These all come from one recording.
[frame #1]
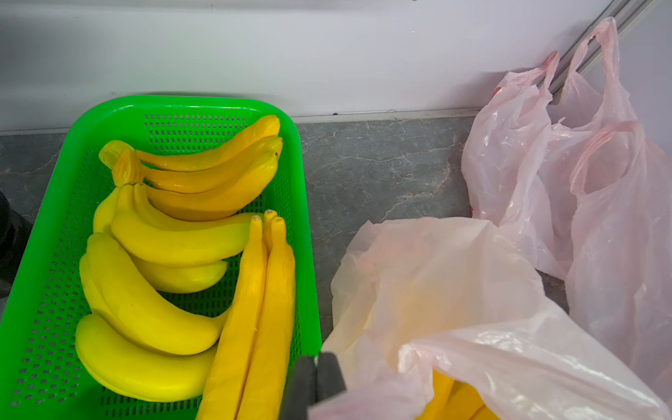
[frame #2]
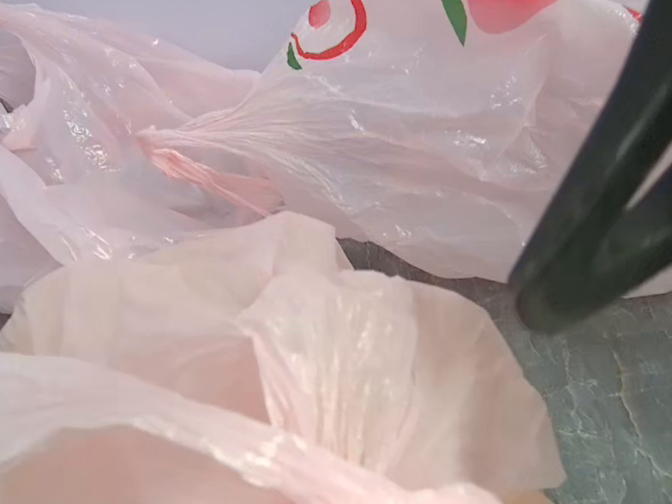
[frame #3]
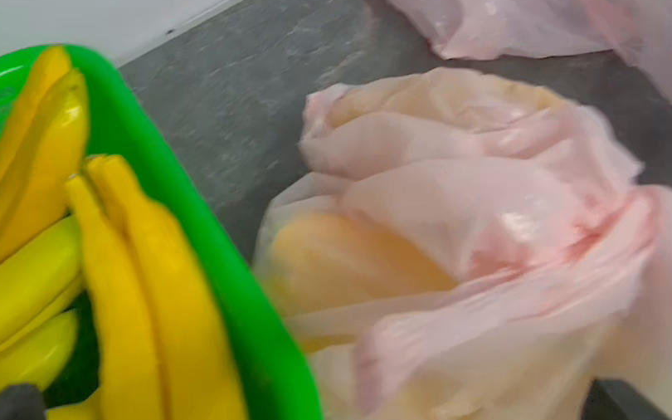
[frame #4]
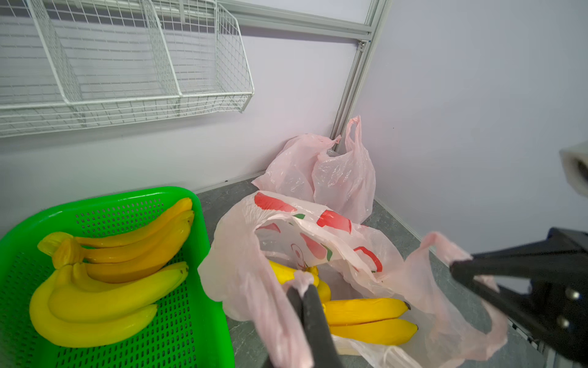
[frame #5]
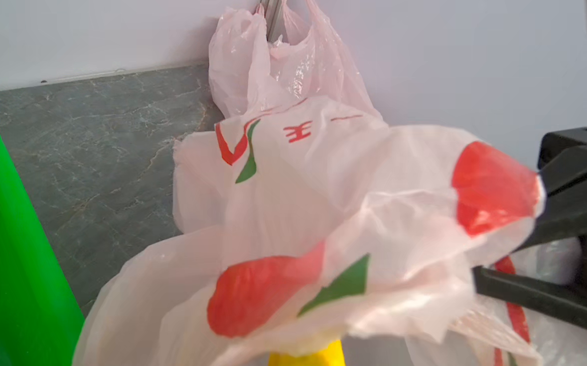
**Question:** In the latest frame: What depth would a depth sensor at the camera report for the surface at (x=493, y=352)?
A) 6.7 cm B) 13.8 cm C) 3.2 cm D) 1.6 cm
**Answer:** B

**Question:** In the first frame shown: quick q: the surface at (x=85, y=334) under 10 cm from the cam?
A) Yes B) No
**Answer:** B

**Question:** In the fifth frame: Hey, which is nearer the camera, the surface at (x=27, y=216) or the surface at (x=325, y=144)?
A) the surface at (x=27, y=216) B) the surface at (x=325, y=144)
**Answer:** B

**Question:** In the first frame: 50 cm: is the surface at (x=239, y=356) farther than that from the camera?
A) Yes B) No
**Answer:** B

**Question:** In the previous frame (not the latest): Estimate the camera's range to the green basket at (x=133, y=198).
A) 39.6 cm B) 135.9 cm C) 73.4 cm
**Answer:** A

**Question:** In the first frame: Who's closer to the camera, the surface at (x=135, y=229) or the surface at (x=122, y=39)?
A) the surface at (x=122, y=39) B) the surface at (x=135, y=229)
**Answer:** B

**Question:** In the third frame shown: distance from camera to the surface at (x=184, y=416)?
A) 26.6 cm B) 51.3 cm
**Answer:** A

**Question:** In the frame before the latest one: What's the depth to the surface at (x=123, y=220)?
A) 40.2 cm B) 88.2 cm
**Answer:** A

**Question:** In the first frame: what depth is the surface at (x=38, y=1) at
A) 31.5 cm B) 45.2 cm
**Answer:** A

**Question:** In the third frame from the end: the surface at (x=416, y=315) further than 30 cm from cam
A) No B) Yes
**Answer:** A

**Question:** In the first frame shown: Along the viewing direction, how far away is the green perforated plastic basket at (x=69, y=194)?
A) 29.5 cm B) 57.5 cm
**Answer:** A

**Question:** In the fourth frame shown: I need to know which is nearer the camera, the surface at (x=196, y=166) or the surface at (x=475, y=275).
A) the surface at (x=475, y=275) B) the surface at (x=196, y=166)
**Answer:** A

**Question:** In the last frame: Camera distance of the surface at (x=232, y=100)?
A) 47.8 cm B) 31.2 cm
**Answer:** A

